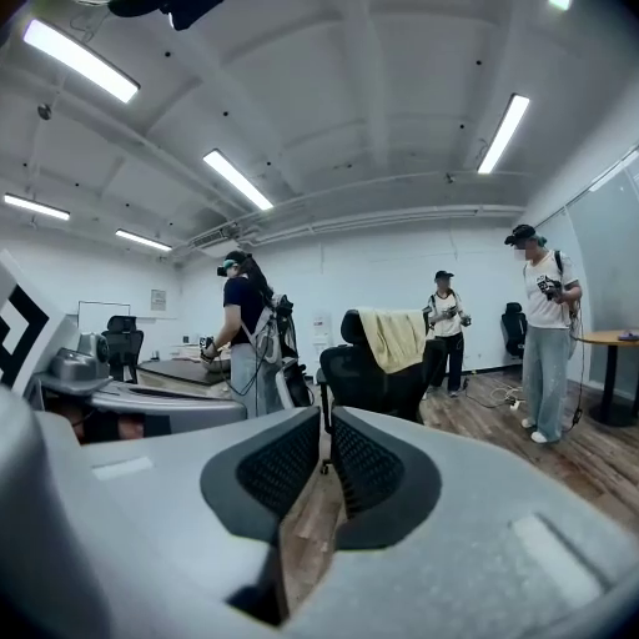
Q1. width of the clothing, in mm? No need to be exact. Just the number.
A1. 176

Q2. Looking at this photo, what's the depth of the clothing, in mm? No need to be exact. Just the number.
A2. 525

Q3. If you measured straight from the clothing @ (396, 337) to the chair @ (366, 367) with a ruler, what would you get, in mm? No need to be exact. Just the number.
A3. 234

